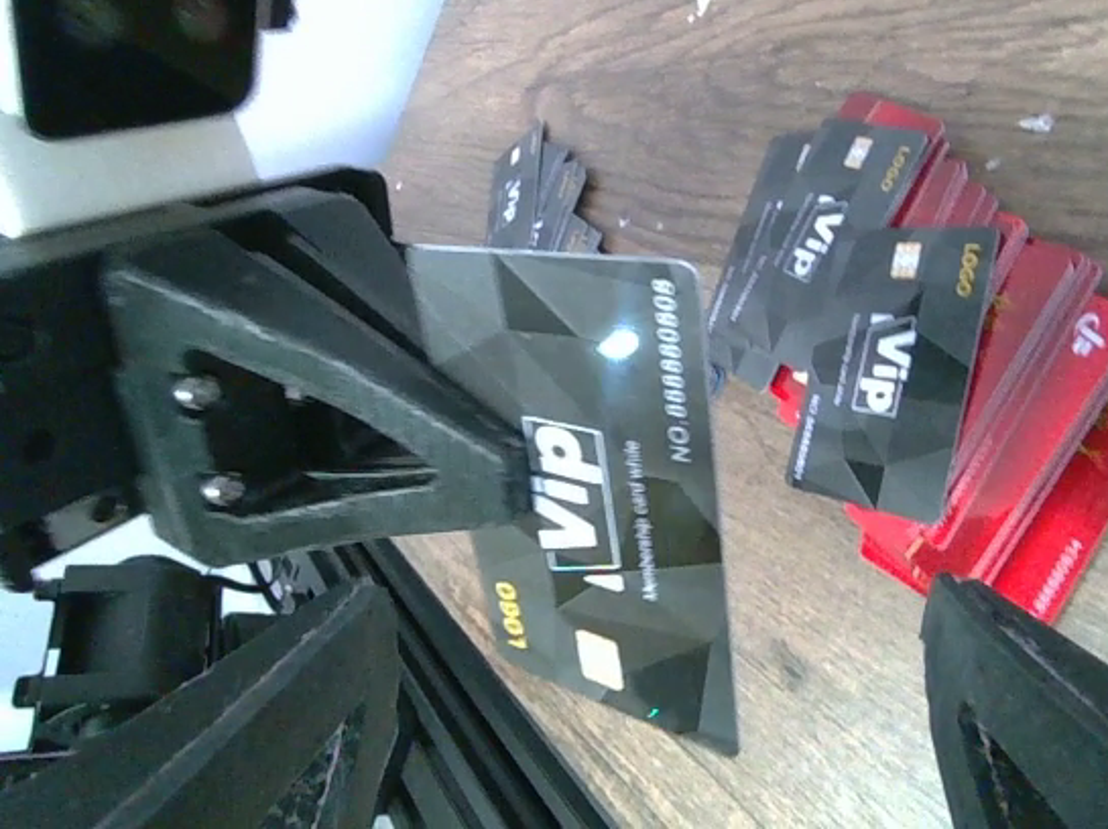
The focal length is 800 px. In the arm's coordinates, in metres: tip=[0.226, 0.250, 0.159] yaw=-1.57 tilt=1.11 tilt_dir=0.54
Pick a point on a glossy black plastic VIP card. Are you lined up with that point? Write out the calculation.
Glossy black plastic VIP card: pixel (580, 350)
Spot straight below the gripper: (1106, 672)
Error right in the image ~ -0.012 m
Error up in the image ~ 0.039 m
Image right, in the arm's axes = (cos(yaw), sin(yaw)) = (cos(-1.57), sin(-1.57)) = (0.001, -1.000)
Image up, in the arm's axes = (-sin(yaw), cos(yaw)) = (1.000, 0.001)
Move = error right * image right + error up * image up = -0.012 * (0.001, -1.000) + 0.039 * (1.000, 0.001) = (0.039, 0.012) m
New position = tip + move = (0.226, 0.250) + (0.039, 0.012) = (0.265, 0.262) m
Distance to move = sqrt(0.039**2 + 0.012**2) = 0.041 m
Lined up (within 0.02 m)? 0.041 >= 0.02, so no
